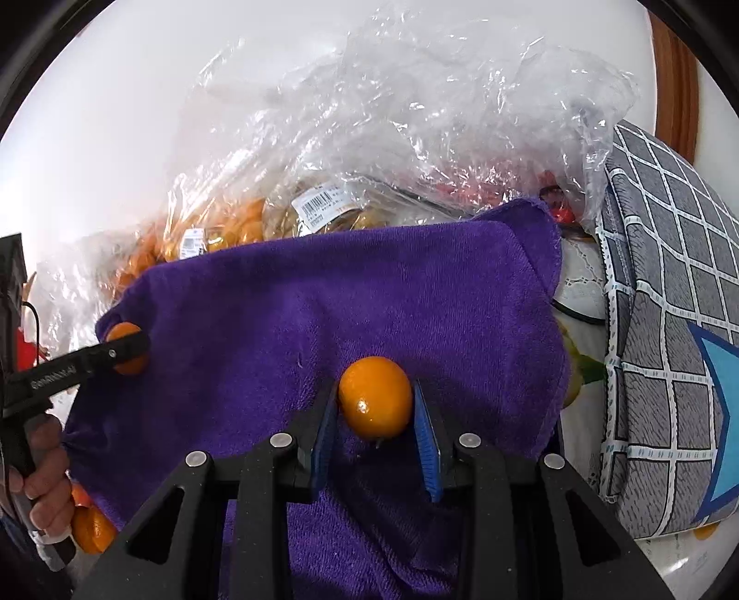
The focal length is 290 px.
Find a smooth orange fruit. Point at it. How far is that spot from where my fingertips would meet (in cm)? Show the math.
Where the fingertips would meet: pixel (377, 392), depth ≈ 12.9 cm
Smooth orange fruit: pixel (375, 396), depth ≈ 10.3 cm
Ahead = object depth - fingertip depth = 10.3 - 12.9 = -2.6 cm
Right of the fingertips ≈ -0.1 cm
Down from the fingertips ≈ -0.6 cm
Distance = √(ahead² + right² + down²) = √((-2.6)² + (-0.1)² + (-0.6)²) = 2.7 cm
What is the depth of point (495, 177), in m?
0.17
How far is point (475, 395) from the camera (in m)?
0.12
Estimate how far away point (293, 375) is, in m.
0.15
